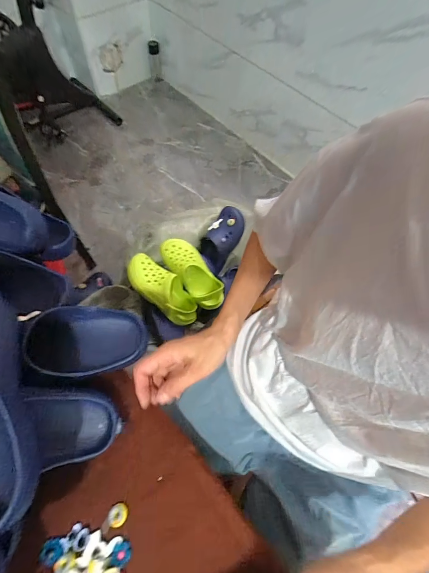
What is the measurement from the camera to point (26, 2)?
137.0cm

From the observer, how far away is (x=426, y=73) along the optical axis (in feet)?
3.375

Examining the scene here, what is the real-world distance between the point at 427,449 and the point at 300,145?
55.45 inches

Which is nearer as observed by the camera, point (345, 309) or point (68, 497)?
point (345, 309)

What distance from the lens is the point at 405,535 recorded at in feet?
1.080

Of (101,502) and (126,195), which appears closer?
(101,502)

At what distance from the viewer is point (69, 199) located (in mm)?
1427

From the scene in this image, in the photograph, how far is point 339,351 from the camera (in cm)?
29.0

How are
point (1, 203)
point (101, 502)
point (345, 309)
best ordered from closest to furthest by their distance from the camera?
point (345, 309)
point (101, 502)
point (1, 203)

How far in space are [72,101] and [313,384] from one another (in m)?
1.943

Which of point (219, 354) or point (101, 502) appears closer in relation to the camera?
point (219, 354)

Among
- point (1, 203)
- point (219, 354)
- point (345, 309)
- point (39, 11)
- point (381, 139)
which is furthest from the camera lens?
point (39, 11)

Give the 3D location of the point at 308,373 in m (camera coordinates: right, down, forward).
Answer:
(0.127, 0.118, 0.386)

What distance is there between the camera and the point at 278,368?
18.58 inches

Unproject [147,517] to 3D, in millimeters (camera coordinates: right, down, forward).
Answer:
(-92, 314, 390)

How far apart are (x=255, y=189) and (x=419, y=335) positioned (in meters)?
1.401

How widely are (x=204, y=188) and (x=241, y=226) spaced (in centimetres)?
52.4

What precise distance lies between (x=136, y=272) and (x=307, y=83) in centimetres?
104.9

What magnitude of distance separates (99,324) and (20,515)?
0.813 feet

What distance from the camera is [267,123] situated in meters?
1.384

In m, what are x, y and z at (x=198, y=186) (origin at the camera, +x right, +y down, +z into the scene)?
(-0.084, -0.534, 1.525)

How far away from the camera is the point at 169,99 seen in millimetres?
1894

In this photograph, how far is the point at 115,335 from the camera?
46.0cm
